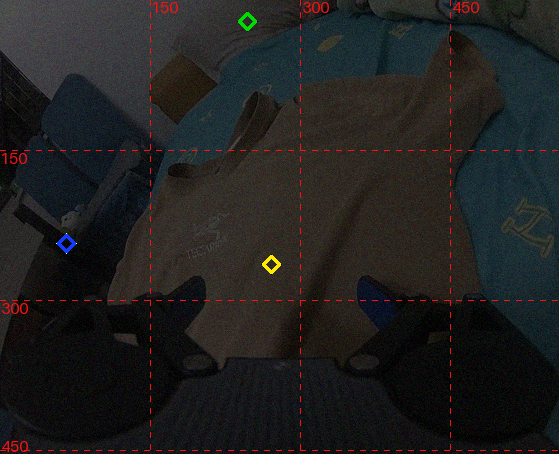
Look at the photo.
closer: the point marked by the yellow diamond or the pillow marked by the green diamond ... The point marked by the yellow diamond
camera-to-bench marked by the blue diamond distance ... 67.8 centimetres
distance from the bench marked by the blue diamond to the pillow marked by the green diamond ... 87.1 centimetres
